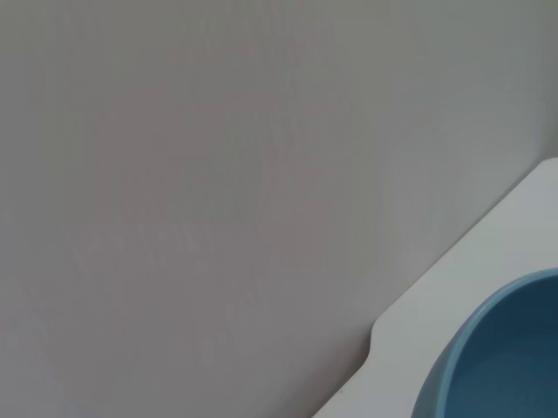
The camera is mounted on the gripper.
- the spot at <357, 238> camera distance: 45.6 cm
- distance from camera to the spot at <241, 314>: 37.7 cm
- depth reading for the spot at <138, 316>: 31.9 cm
- the spot at <419, 143> camera range: 49.8 cm
- viewer distance to the spot at <21, 402>: 27.9 cm
